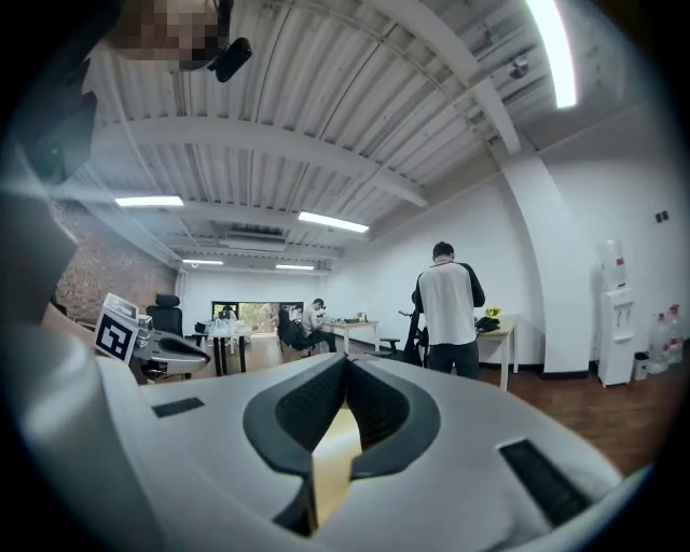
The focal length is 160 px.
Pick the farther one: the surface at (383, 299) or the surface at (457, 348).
the surface at (383, 299)

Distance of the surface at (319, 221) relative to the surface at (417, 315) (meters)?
1.76m

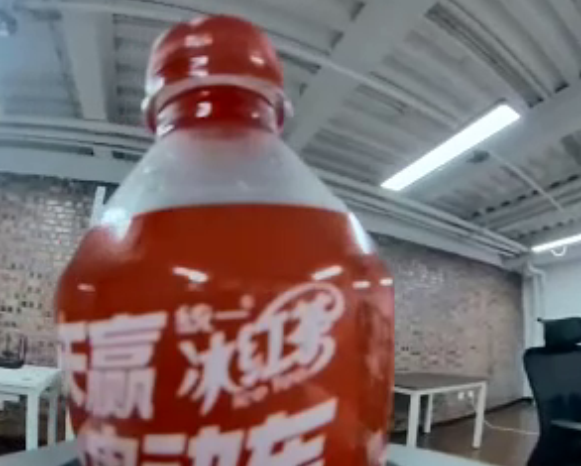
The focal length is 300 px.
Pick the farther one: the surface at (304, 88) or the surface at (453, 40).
the surface at (304, 88)

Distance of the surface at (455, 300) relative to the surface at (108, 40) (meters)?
4.26m

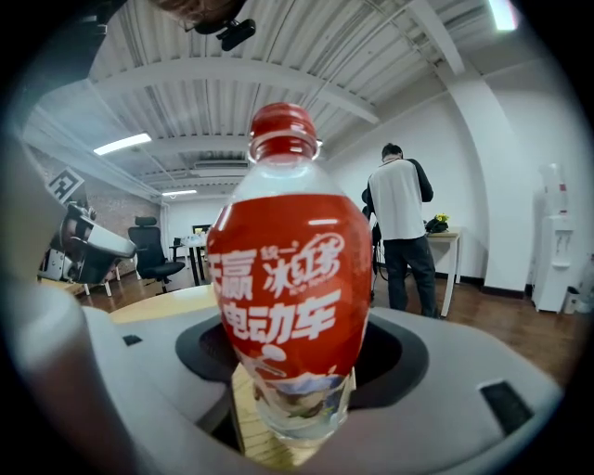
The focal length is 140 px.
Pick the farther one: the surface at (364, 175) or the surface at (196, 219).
the surface at (196, 219)

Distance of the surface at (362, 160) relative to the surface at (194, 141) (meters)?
3.15m

